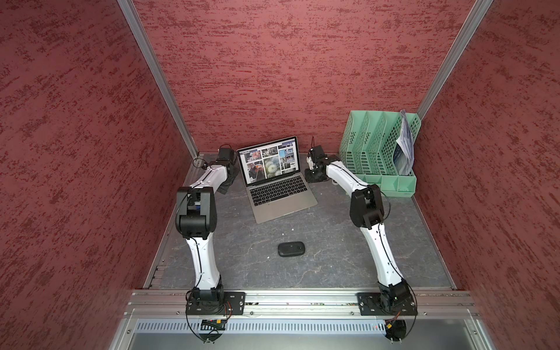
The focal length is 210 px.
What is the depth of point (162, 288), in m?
0.790
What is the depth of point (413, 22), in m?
0.766
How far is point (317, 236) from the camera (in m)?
0.920
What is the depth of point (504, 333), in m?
0.655
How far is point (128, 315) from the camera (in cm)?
73.2
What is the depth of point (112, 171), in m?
0.678
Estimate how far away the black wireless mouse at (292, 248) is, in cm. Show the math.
Edge pixels: (278, 248), (305, 248)
Real span ≈ 11.3 cm
Apparent span = 305 - 278 = 27 px
Depth = focal length × real span / apparent span = 210 × 11.3 / 27 = 87.9 cm
